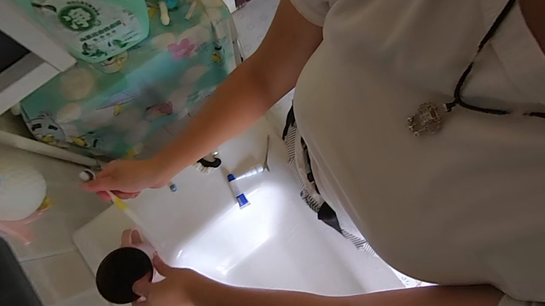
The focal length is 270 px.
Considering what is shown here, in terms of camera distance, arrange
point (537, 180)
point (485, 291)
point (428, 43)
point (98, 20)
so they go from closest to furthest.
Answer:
1. point (537, 180)
2. point (428, 43)
3. point (485, 291)
4. point (98, 20)

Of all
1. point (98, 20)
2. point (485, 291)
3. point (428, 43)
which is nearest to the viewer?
point (428, 43)

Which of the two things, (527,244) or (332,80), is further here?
(332,80)

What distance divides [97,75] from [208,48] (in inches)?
11.41

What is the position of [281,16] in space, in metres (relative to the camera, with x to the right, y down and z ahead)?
(0.010, -0.151, 0.303)

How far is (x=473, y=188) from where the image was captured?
0.16 metres

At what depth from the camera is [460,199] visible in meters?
0.17

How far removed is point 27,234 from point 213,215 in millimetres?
318

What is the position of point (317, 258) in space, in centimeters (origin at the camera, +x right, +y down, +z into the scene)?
(10.5, 25.2, 64.6)

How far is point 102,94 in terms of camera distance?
653mm

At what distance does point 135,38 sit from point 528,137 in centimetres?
75.0

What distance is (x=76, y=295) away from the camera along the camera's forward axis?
468 millimetres

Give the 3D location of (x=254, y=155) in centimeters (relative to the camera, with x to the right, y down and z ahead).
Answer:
(-4.1, 0.6, 59.9)

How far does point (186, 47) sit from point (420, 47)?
26.31 inches

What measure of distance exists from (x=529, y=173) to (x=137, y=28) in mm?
739

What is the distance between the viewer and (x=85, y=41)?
0.59m

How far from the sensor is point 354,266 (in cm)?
56.4

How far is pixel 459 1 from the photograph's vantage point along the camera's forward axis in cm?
14.2

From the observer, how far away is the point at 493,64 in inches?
5.33

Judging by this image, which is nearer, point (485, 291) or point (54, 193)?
point (485, 291)

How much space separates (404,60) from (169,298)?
43.2cm

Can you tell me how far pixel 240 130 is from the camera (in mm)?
449

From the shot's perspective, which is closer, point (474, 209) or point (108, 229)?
point (474, 209)
